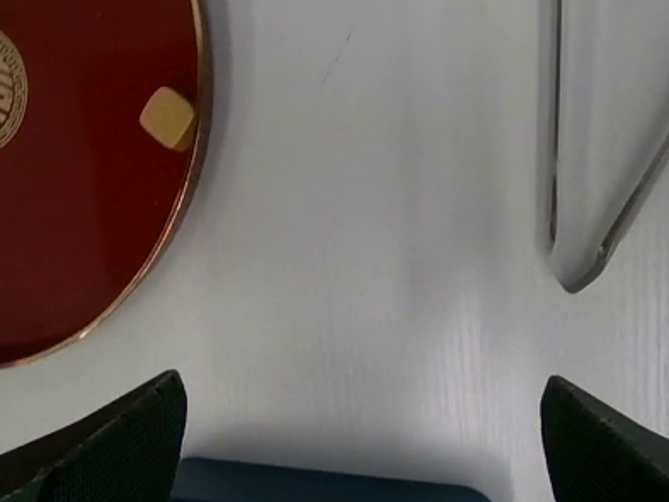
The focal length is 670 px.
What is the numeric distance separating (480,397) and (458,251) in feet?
0.23

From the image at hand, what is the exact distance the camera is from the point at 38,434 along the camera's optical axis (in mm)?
382

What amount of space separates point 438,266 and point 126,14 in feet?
0.66

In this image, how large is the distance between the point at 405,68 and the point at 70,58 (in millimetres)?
176

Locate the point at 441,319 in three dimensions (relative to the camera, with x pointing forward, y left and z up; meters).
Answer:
(0.310, -0.051, -0.032)

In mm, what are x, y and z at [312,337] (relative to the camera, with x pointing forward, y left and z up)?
(330, 11, -43)

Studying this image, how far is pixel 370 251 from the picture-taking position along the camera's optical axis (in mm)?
319

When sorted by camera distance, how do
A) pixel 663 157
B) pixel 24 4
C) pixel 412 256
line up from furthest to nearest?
1. pixel 24 4
2. pixel 412 256
3. pixel 663 157

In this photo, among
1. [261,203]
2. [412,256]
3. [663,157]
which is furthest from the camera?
[261,203]

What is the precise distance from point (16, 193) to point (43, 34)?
8.4cm

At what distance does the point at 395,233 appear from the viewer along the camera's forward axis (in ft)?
1.03

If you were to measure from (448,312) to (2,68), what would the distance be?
269 millimetres

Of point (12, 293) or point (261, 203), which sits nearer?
point (261, 203)

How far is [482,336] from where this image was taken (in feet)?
1.00

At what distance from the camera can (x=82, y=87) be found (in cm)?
35.8

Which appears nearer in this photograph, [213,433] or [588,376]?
[588,376]

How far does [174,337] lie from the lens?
352 millimetres

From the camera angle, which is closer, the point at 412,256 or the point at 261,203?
the point at 412,256

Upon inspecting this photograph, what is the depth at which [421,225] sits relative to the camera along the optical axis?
1.022 feet

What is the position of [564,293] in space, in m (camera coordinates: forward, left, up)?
(0.293, -0.103, -0.019)

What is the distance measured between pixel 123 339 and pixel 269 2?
18.8 centimetres

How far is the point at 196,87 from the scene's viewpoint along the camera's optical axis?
338 mm

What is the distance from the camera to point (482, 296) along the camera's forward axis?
304 millimetres
